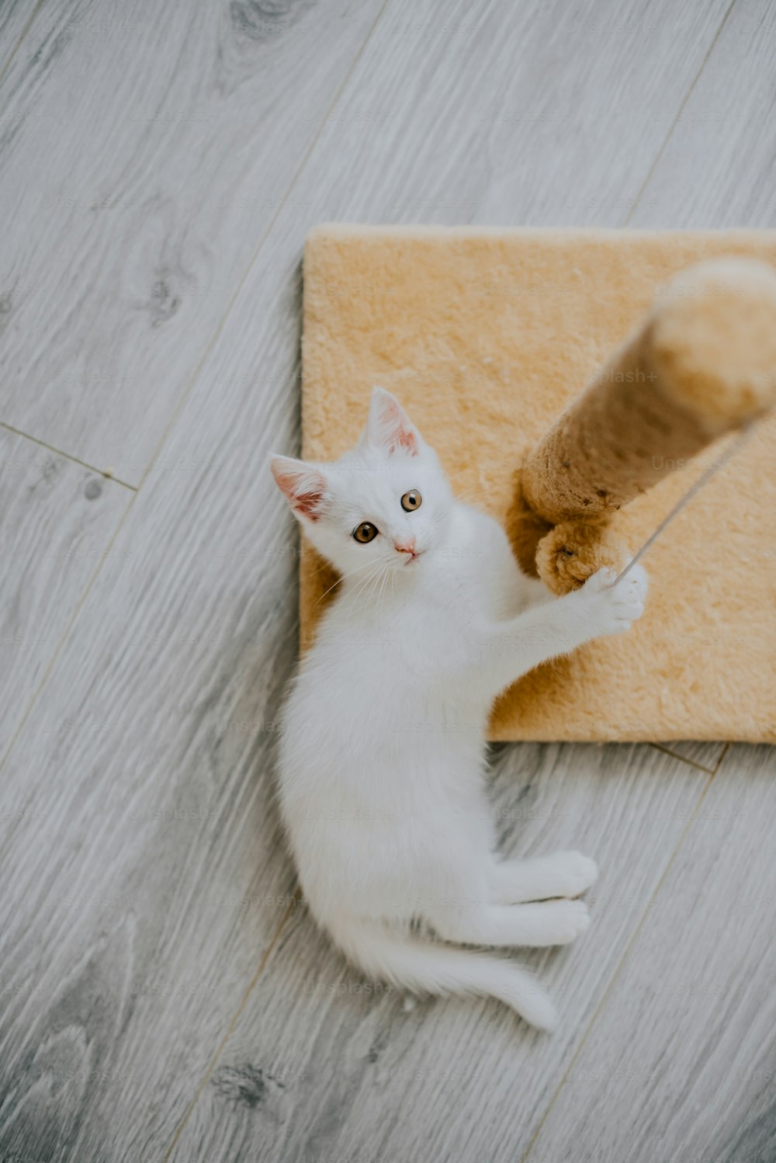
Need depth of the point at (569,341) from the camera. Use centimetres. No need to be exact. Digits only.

58

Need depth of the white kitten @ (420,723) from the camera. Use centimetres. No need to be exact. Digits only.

50

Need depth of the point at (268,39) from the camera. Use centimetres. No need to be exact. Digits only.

60

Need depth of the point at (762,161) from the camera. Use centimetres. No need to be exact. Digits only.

60

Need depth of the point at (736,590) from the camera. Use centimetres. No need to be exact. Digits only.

57

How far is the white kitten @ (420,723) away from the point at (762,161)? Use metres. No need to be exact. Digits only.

0.44

